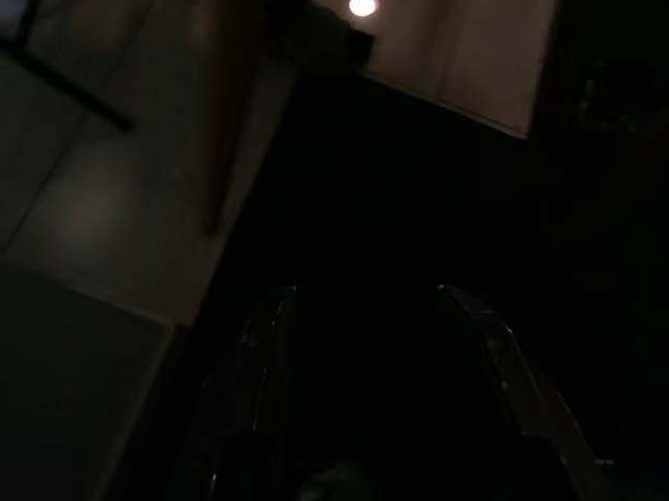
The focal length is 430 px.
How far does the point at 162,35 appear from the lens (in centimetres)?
88.3

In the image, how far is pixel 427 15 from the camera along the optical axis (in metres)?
0.974

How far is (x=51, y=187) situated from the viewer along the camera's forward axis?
0.785m

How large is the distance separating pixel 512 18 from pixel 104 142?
955 mm

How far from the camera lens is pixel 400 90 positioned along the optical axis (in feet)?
2.968

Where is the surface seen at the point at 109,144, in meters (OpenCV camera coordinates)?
(-0.433, -0.205, 0.815)

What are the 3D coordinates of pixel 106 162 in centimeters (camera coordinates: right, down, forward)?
(-43.4, -16.9, 80.6)

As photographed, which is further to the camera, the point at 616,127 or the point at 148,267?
the point at 616,127

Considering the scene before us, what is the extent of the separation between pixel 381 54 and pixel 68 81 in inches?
24.09

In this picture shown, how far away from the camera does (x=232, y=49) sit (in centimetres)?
38.0

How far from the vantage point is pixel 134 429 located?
670 millimetres

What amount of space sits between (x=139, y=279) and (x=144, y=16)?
56.8 cm

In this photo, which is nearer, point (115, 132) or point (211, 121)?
point (211, 121)

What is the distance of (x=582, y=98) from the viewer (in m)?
0.951

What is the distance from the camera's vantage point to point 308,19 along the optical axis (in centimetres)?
82.3

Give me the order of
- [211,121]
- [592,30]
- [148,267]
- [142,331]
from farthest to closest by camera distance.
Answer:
[592,30] > [148,267] > [142,331] > [211,121]

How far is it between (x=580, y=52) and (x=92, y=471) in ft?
4.140

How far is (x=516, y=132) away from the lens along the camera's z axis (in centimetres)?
90.6

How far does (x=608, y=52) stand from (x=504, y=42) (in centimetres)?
26.1

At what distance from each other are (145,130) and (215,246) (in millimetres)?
280

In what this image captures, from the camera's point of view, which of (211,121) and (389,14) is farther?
(389,14)

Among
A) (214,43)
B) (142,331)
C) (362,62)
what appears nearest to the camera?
(214,43)

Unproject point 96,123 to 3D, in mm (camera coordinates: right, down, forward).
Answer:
(-463, -249, 824)
